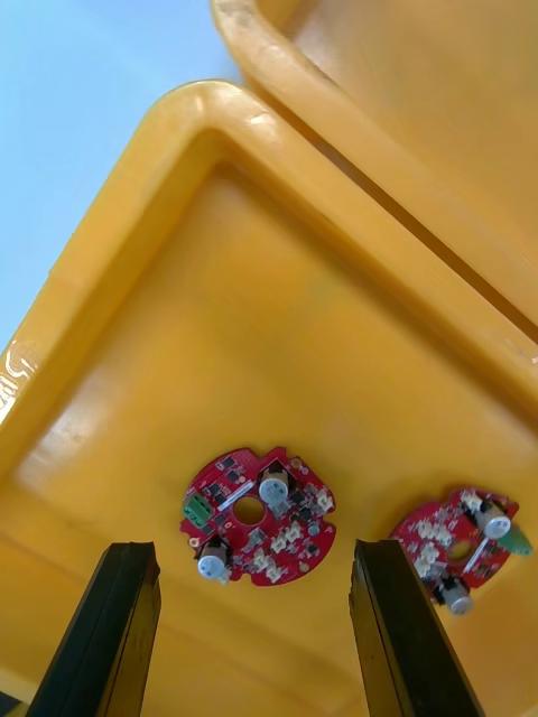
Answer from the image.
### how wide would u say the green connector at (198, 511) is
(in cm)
Approx. 1.8 cm

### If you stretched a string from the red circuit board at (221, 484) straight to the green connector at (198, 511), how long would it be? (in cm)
Approx. 2.0 cm

